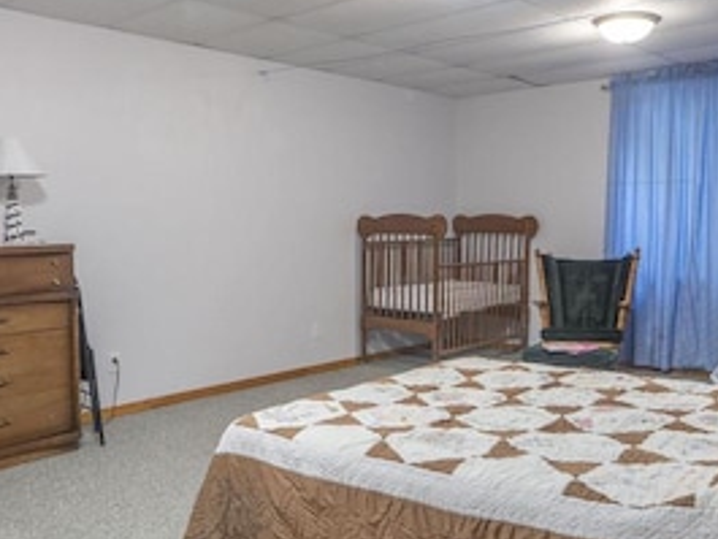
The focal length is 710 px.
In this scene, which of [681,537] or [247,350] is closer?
[681,537]

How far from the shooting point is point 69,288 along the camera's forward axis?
3479mm

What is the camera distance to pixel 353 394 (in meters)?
2.41

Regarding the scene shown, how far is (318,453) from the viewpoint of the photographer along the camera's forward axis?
185cm

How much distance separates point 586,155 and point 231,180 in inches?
108

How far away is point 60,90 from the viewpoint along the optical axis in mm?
3777

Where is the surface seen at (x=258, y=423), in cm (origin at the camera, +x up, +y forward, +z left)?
(-44, 206, 29)

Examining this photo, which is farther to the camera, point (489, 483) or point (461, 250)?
point (461, 250)

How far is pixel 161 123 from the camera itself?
4.23m

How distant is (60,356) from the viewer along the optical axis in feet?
11.3

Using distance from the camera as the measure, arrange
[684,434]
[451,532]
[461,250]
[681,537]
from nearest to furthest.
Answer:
1. [681,537]
2. [451,532]
3. [684,434]
4. [461,250]

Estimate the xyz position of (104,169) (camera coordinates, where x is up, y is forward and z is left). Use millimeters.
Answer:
(570, 3974, 1443)

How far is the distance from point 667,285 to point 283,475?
397cm

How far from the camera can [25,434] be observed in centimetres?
334

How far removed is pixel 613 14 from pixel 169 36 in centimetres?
247

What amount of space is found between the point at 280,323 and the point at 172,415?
1138 mm

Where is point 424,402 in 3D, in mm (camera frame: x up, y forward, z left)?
(-422, 2299, -205)

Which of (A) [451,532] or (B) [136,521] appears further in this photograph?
(B) [136,521]

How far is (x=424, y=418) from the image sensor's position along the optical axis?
211cm

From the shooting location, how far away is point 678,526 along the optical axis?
135 centimetres

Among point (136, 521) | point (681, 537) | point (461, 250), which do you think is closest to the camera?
point (681, 537)

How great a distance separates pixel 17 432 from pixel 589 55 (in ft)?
13.2

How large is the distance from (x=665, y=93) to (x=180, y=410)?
3.90m
